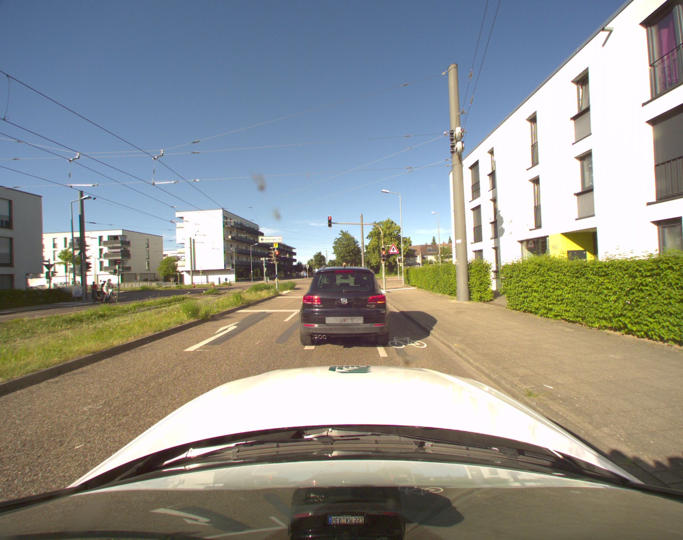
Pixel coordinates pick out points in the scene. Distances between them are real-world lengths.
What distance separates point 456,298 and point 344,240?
58.5m

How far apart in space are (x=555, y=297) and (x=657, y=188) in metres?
4.73

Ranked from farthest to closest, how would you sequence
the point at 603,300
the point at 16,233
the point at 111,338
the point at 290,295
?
the point at 16,233 > the point at 290,295 > the point at 111,338 > the point at 603,300

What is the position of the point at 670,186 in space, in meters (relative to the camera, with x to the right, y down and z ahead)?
(8.88, -2.22, 7.00)

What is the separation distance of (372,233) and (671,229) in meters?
44.0

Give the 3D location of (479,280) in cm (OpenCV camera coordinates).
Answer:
(544, 50, 1042)

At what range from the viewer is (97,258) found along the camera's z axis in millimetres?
59222

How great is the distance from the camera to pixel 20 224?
20.7 m

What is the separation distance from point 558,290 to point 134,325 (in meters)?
11.4

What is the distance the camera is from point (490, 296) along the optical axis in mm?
10462

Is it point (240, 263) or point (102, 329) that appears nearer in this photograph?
point (102, 329)

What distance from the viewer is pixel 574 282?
5924 mm

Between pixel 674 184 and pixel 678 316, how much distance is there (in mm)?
5407

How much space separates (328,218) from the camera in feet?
64.0

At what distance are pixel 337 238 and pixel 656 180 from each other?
63.1 meters

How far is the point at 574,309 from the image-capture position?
5976mm

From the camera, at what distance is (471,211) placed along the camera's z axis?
1761 cm

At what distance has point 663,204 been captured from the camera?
6.98 m

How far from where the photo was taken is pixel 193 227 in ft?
188

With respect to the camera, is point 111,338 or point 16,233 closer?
point 111,338

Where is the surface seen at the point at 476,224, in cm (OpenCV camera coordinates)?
(881, -292, 1735)

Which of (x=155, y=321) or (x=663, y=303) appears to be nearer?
(x=663, y=303)

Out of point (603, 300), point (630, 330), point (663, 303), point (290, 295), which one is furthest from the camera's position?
point (290, 295)
